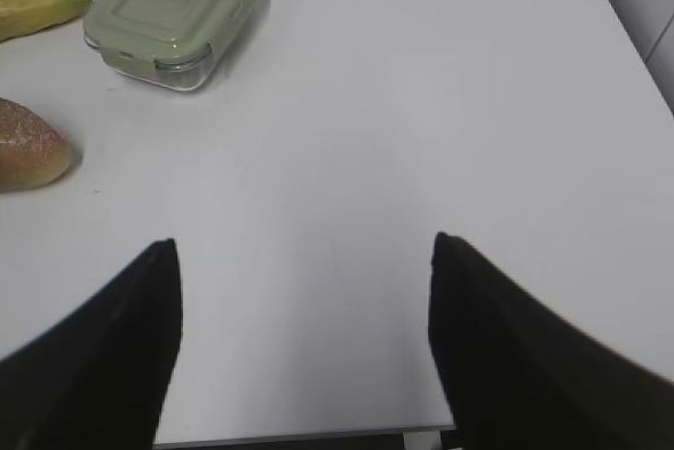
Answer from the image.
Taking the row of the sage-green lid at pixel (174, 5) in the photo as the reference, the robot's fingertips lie below it.
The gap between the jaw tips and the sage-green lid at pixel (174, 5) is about 35.2 centimeters.
